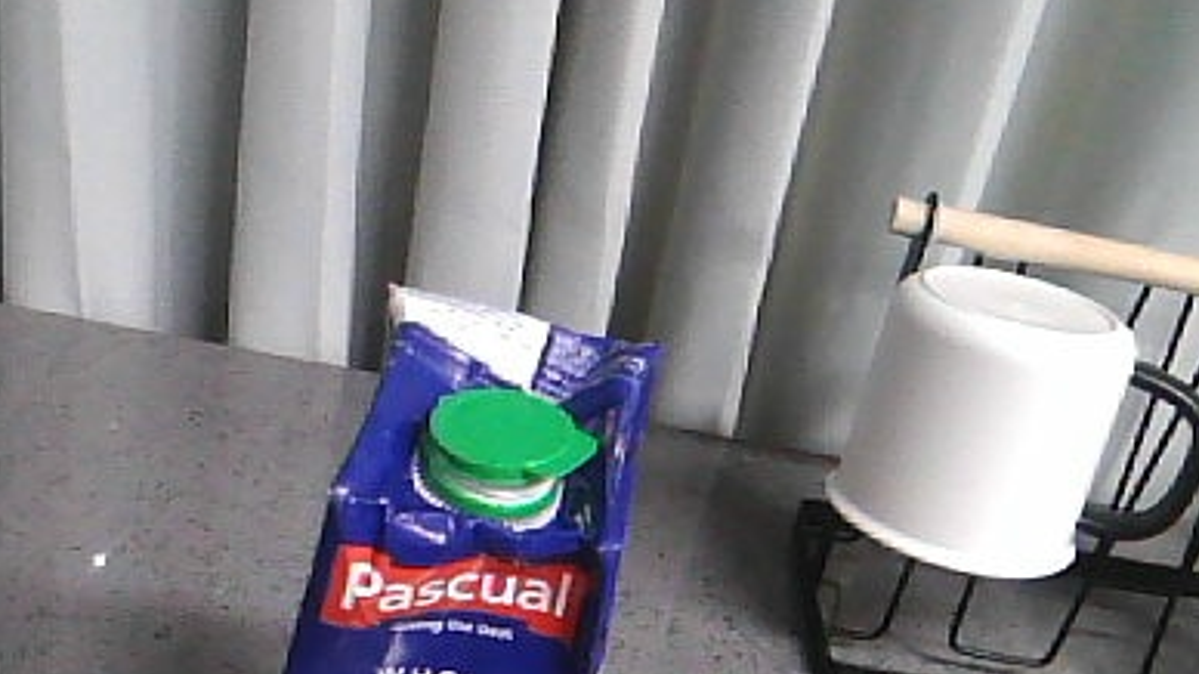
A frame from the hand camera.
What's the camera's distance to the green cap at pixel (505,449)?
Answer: 30.8 centimetres
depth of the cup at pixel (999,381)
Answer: 51.3 centimetres
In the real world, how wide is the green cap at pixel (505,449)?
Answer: 3.0 centimetres
